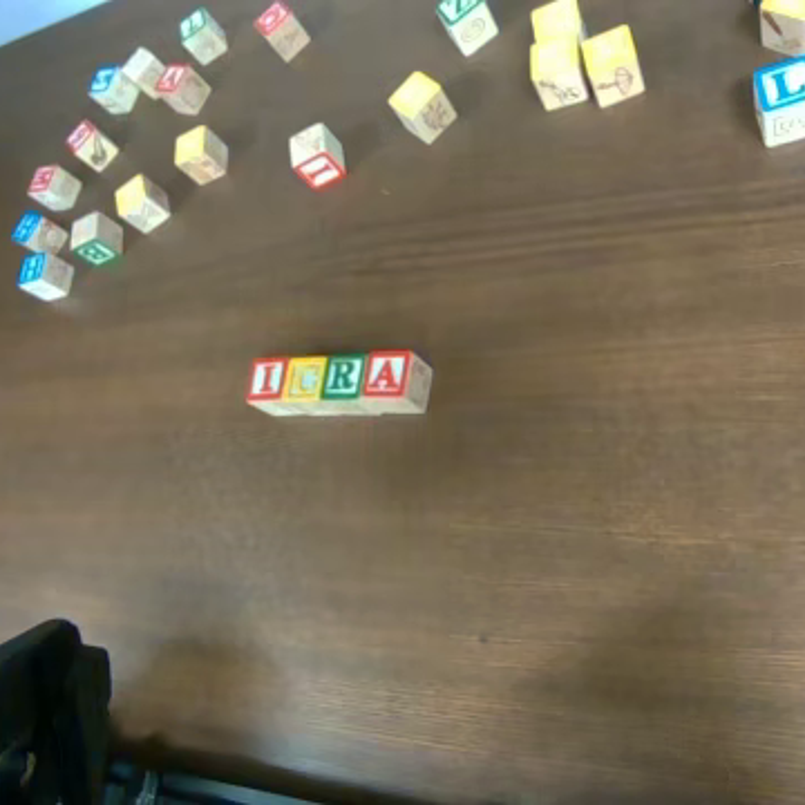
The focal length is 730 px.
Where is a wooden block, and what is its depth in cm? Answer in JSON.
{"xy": [421, 108], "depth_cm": 50.9}
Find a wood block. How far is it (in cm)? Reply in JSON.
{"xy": [287, 32], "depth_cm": 62.3}
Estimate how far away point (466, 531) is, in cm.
41.6
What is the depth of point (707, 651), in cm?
34.3
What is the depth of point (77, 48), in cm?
81.8
